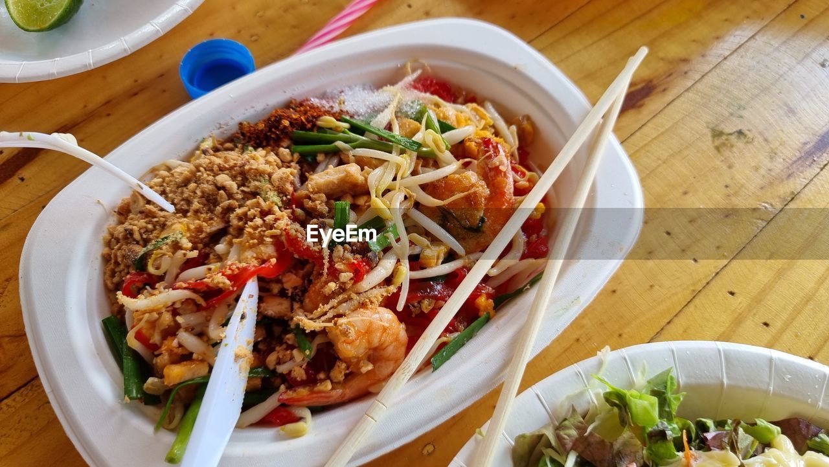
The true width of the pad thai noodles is 107 millimetres.
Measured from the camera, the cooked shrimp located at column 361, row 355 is 217 millimetres away.
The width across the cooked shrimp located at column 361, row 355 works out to 26 millimetres.
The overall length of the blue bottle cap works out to 33 millimetres.
